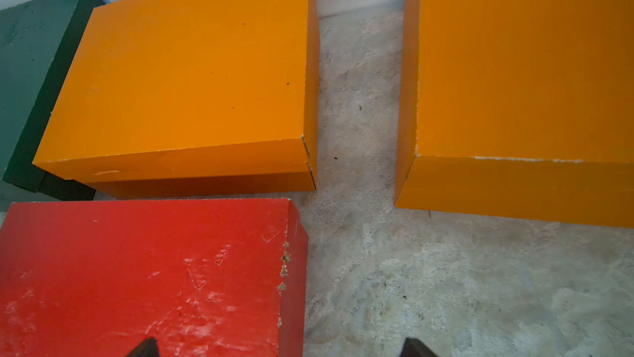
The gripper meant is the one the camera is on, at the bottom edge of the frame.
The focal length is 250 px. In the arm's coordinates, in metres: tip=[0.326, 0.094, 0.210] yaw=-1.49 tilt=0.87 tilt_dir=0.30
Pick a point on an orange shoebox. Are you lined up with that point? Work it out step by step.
Orange shoebox: at (184, 111)
Going straight down, the gripper lands at: (332, 329)
Gap right in the picture: about -0.140 m
Gap up in the picture: about 0.204 m
Picture right, in the arm's axes = (cos(yaw), sin(yaw)) = (cos(-1.49), sin(-1.49)) = (0.081, -0.997)
Picture up, in the arm's axes = (-sin(yaw), cos(yaw)) = (0.997, 0.081)
Move = gap right * picture right + gap up * picture up = -0.140 * (0.081, -0.997) + 0.204 * (0.997, 0.081) = (0.192, 0.156) m
Goal = tip + move = (0.326, 0.094) + (0.192, 0.156) = (0.518, 0.250) m
Distance to move = sqrt(0.192^2 + 0.156^2) = 0.247 m
Lined up (within 0.02 m)? 0.247 >= 0.02, so no
